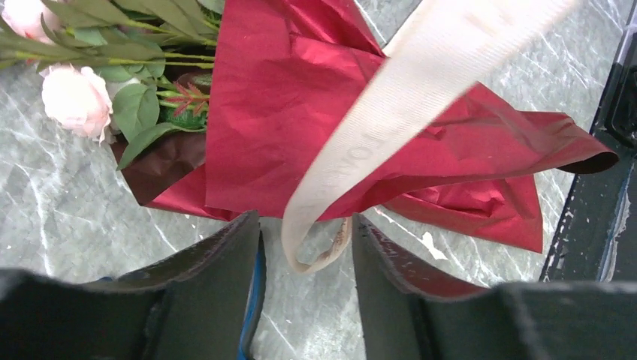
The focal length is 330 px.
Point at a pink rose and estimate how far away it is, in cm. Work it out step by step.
Position in the image: (78, 105)
Opposite edges: (68, 128), (88, 67)
Size in the image = sqrt((88 - 68)^2 + (128 - 67)^2) = 64 px
Physical size: about 4.5 cm
Depth = focal length * physical size / size in the image = 330 * 4.5 / 64 = 23.2 cm
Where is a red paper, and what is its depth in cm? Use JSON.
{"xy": [299, 55], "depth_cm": 24.5}
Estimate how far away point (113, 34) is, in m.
0.22
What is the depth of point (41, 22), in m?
0.21
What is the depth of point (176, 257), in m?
0.09
